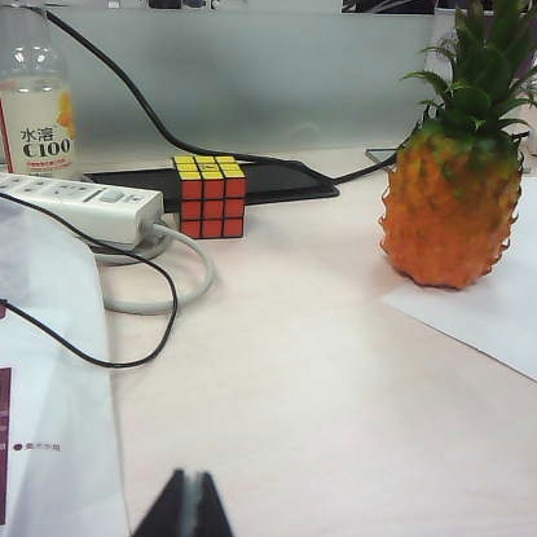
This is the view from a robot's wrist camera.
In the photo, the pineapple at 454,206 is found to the right of the gripper.
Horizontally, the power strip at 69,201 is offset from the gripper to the left.
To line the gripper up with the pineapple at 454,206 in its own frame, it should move 15.5 cm to the right and 10.2 cm down.
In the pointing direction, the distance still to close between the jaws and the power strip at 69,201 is 36.1 cm.
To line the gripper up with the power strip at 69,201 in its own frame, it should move 13.8 cm to the left and 11.6 cm down.
